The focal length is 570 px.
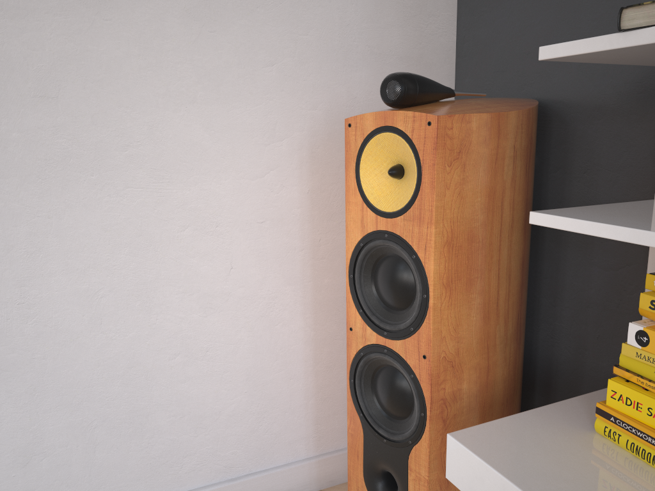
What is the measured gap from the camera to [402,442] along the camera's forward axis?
114 cm

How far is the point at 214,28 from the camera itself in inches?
49.5

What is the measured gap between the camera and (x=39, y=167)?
1.16 metres

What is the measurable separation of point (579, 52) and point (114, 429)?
1.22 m

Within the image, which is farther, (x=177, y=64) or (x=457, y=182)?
(x=177, y=64)

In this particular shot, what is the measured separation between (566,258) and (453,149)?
45 cm

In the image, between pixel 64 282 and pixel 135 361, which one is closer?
pixel 64 282

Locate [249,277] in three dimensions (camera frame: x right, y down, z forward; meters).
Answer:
(-0.19, 0.08, 1.39)

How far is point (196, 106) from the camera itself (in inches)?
50.0

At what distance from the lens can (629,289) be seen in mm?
1123

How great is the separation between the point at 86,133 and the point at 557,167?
1018 millimetres

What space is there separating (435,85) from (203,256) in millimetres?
649

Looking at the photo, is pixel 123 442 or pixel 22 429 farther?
pixel 123 442

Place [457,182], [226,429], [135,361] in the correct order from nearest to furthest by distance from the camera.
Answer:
[457,182], [135,361], [226,429]

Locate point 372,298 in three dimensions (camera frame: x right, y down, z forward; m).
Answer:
(0.09, 0.11, 1.18)

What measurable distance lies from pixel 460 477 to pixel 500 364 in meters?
0.33

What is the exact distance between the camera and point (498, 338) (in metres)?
1.14

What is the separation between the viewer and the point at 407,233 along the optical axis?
105cm

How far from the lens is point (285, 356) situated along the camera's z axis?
1.48 metres

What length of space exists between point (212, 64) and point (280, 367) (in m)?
0.76

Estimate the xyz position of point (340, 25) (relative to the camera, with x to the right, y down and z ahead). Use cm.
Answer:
(3, -53, 138)

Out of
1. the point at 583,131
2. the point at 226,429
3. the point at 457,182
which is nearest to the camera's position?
the point at 457,182

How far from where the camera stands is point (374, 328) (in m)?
1.16
